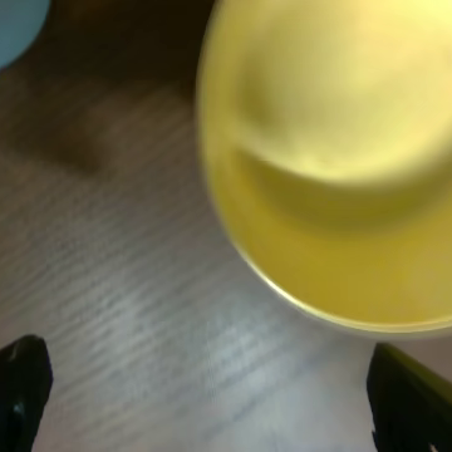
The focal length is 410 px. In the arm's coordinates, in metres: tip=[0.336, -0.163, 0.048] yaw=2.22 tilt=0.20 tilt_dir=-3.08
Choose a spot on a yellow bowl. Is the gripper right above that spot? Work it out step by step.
Yellow bowl: pixel (426, 256)
Where the gripper would land: (186, 276)
Offset right in the picture ~ 0.080 m
Offset up in the picture ~ 0.012 m
Picture right, in the arm's axes = (cos(yaw), sin(yaw)) = (cos(2.22), sin(2.22)) = (-0.605, 0.797)
Picture up, in the arm's axes = (-sin(yaw), cos(yaw)) = (-0.797, -0.605)
Move = offset right * picture right + offset up * picture up = 0.080 * (-0.605, 0.797) + 0.012 * (-0.797, -0.605) = (-0.058, 0.057) m
Goal = tip + move = (0.336, -0.163) + (-0.058, 0.057) = (0.278, -0.106) m
Length of the move = sqrt((-0.058)**2 + 0.057**2) = 0.081 m
Lined up (within 0.02 m)? 0.081 >= 0.02, so no
